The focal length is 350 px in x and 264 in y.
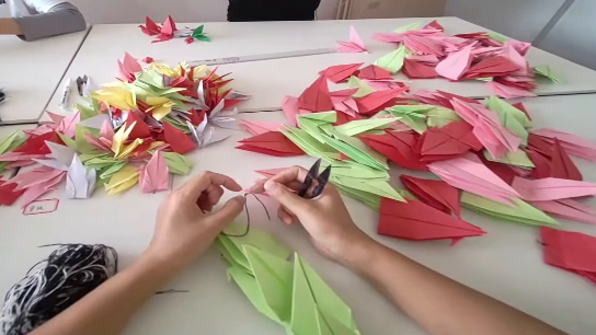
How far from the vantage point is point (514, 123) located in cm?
65.1

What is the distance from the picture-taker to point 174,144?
1.625ft

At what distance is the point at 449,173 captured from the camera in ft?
1.756

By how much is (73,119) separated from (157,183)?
19.8 cm

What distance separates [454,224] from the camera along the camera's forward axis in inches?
18.31

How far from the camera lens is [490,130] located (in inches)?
22.98

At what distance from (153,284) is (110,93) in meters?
0.366

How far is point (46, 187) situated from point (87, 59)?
478 millimetres

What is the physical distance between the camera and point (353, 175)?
1.676 feet

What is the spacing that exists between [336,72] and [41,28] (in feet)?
2.590

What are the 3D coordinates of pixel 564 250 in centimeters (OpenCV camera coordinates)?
(28.6, 11.0, 48.7)

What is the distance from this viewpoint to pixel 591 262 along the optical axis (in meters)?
0.482

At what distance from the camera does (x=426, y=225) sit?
0.463 m

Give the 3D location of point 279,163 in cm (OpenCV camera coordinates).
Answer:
(-3.0, -0.9, 51.8)

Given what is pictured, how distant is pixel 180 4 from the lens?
1659 mm

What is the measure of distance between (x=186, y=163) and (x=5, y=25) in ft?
2.454

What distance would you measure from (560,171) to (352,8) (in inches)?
74.01

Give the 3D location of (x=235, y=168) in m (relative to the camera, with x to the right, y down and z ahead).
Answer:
(-0.091, 0.000, 0.495)
